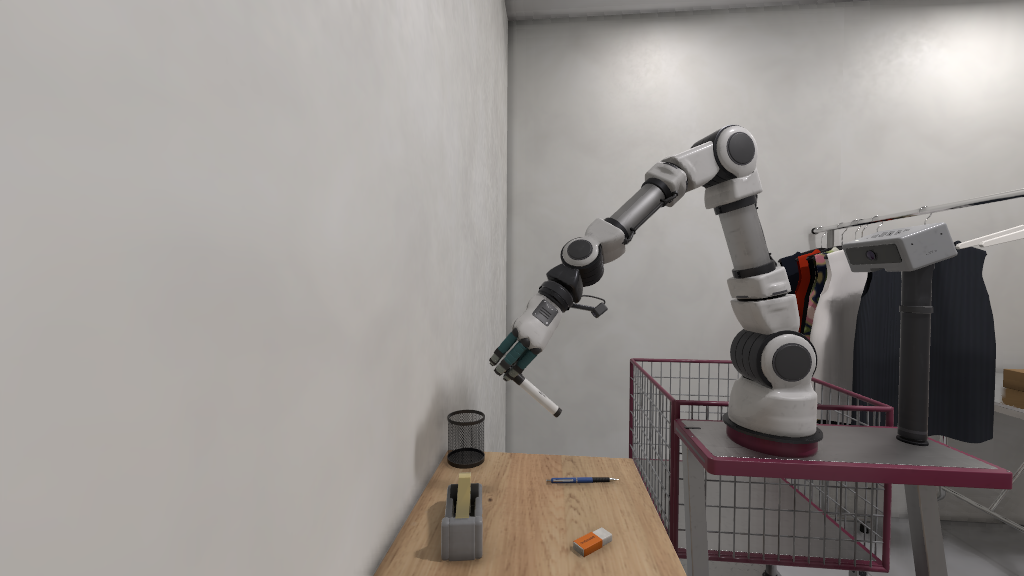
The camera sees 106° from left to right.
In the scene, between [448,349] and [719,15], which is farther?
[719,15]

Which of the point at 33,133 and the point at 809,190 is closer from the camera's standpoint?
the point at 33,133

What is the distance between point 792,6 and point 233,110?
268.7cm

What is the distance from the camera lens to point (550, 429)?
2144mm

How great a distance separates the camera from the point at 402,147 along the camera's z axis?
62.1cm

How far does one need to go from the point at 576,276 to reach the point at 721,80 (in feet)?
6.476

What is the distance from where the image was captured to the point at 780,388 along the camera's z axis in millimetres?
764

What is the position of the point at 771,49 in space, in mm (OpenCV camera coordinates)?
(1327, -1219, 1999)

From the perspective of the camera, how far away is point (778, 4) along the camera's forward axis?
6.505 feet

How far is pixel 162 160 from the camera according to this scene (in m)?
0.237

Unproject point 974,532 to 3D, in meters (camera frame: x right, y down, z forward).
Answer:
(2.213, 1.170, 1.871)

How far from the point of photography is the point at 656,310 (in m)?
2.078

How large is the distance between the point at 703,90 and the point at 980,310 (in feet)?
4.731

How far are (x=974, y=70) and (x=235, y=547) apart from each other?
3212 mm

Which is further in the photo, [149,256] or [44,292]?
[149,256]

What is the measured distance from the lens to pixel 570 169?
2.106m

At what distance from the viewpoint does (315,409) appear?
0.394 metres

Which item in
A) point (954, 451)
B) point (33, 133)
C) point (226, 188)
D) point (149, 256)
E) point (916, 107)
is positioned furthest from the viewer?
point (916, 107)

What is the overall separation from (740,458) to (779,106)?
2.006 meters

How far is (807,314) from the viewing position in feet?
5.572

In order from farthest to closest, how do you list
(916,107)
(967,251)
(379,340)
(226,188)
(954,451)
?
1. (916,107)
2. (967,251)
3. (954,451)
4. (379,340)
5. (226,188)

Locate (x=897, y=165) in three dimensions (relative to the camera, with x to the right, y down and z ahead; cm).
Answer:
(192.7, -61.2, 195.4)

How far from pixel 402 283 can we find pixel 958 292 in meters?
1.899
